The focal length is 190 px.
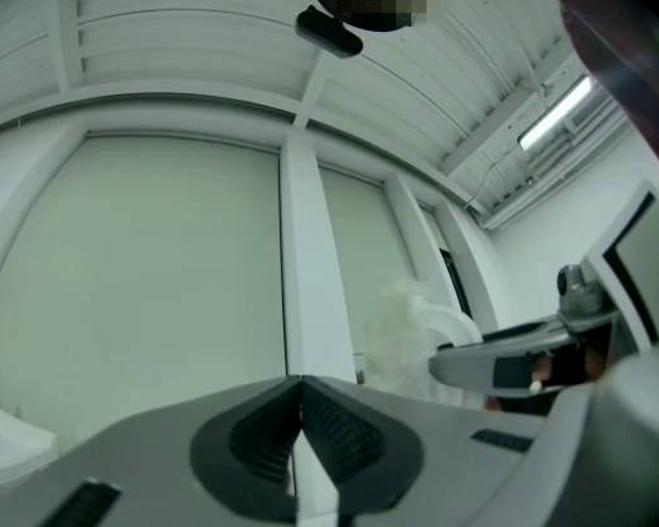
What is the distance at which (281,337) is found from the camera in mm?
713

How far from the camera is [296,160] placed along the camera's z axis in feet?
3.502

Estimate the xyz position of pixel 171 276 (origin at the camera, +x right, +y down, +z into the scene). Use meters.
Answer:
(-0.596, 0.038, 0.590)

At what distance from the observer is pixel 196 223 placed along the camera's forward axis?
29.02 inches

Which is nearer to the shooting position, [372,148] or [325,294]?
[325,294]

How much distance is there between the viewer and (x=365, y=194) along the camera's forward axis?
1.535m

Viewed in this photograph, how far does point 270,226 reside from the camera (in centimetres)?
92.6

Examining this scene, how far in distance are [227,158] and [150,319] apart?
0.992 meters

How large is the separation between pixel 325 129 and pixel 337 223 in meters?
0.808

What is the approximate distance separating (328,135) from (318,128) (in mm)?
105

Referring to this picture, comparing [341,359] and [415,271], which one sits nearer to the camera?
[341,359]

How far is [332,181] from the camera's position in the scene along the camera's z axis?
140.0 centimetres

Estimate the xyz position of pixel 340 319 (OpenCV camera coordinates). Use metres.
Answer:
(0.045, 0.220, 0.735)

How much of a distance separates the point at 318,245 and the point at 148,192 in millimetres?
867

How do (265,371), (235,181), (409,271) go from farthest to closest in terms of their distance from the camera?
1. (409,271)
2. (235,181)
3. (265,371)

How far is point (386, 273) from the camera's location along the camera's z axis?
1.228m

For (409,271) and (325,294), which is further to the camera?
(409,271)

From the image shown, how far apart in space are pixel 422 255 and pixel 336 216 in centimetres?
70.6

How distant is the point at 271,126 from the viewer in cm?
108.4

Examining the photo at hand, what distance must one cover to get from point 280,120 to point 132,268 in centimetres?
124.3

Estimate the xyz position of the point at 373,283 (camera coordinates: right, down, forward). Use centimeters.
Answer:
(26.1, 11.8, 113.0)

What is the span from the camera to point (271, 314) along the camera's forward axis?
2.415ft

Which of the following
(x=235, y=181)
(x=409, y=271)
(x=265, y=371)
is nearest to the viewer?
(x=265, y=371)
